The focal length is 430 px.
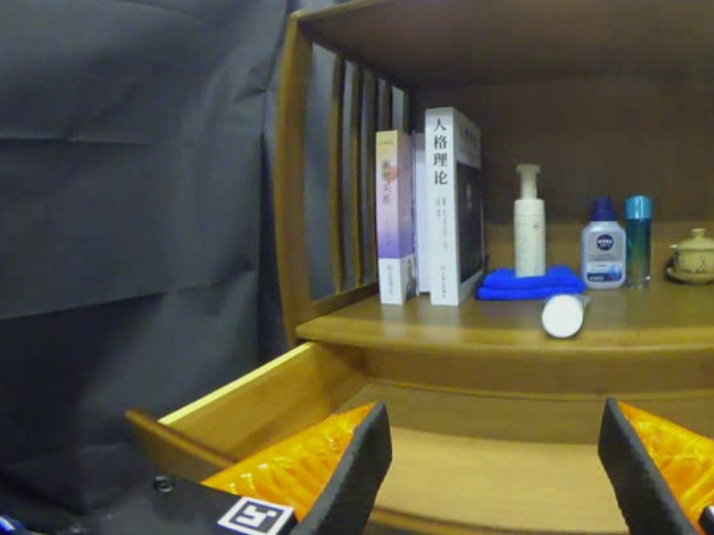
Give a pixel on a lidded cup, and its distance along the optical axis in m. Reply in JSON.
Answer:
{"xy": [697, 256], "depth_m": 0.447}

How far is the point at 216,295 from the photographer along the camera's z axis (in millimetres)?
1019

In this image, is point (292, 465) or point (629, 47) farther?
point (629, 47)

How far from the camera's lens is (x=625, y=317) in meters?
0.376

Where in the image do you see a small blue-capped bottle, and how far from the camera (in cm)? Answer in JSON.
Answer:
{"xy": [603, 245], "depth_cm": 49.7}

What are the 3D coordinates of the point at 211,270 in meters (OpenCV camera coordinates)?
(-0.355, 0.013, 1.007)

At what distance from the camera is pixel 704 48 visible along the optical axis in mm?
355

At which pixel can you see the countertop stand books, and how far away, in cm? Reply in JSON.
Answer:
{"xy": [432, 207], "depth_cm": 51.0}

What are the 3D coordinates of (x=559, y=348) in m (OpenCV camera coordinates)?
(0.163, 0.081, 0.326)

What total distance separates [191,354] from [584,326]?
892 mm

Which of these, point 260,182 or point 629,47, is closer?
point 629,47

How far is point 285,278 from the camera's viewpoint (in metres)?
0.468

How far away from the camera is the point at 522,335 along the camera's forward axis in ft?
1.230

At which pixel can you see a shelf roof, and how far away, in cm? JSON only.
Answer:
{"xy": [558, 17], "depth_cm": 37.5}

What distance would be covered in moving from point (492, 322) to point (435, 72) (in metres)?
0.451

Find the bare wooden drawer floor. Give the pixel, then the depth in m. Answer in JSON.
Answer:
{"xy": [497, 482], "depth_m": 0.305}

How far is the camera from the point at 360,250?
57.7 cm

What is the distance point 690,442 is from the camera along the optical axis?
0.283 feet

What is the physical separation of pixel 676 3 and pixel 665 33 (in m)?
0.086

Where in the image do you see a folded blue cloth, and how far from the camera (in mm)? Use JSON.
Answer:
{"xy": [529, 284], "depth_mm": 507}

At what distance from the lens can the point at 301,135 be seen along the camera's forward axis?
0.465 metres

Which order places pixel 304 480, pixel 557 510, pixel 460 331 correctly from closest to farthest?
pixel 304 480 < pixel 557 510 < pixel 460 331
